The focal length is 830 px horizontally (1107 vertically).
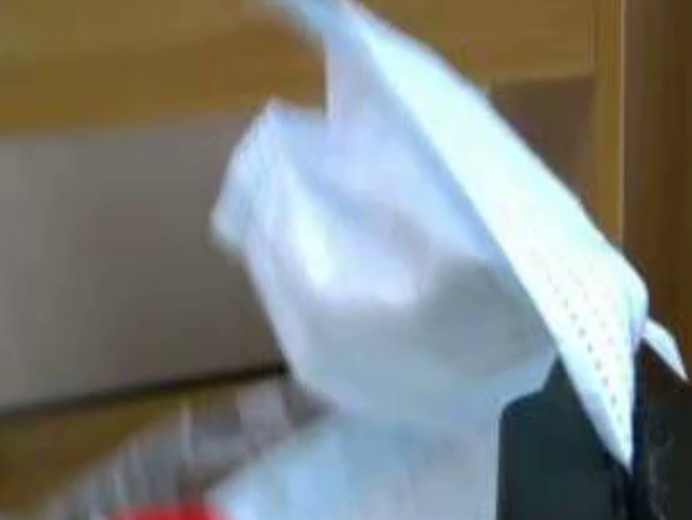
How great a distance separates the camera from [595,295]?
0.404 ft

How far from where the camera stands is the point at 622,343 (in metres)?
0.120

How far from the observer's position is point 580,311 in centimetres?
12.3

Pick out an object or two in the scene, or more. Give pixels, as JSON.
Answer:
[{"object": "mask", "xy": [423, 258]}]

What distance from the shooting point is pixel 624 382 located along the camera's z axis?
11.7 centimetres
